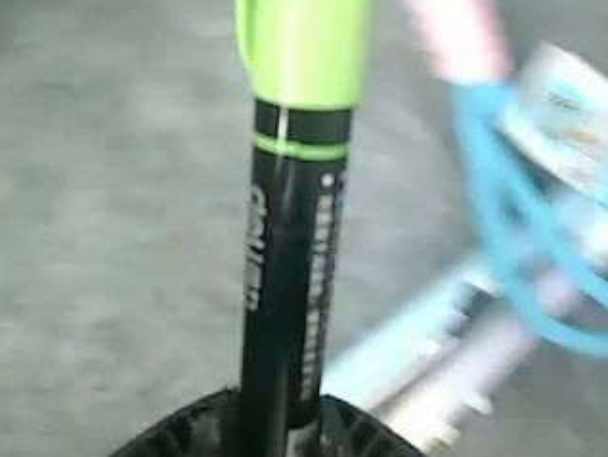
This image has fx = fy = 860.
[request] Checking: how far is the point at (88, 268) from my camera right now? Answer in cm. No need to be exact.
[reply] 23 centimeters
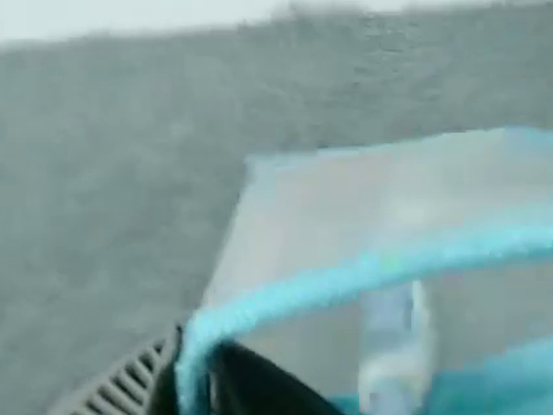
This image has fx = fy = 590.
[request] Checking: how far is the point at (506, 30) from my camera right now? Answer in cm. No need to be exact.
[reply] 41 centimeters
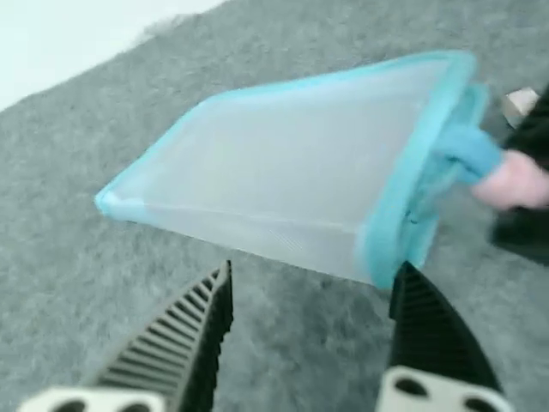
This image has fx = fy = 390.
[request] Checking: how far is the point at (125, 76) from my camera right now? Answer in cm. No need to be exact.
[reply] 39 centimeters
